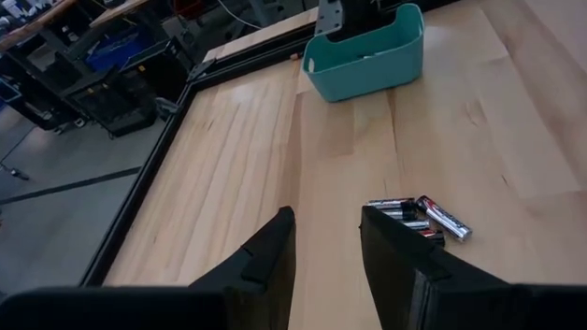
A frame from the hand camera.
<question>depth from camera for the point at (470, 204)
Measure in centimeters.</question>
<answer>It's about 26.0 centimeters away.</answer>
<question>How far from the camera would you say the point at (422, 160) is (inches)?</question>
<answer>I'd estimate 12.1 inches.</answer>
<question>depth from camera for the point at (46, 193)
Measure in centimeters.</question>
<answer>Approximately 277.9 centimeters.</answer>
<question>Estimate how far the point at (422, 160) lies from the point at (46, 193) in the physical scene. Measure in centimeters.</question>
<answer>It's about 347.1 centimeters.</answer>
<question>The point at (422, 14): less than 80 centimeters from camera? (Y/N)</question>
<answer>Y</answer>
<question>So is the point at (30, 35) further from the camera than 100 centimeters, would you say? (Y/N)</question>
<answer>Y</answer>
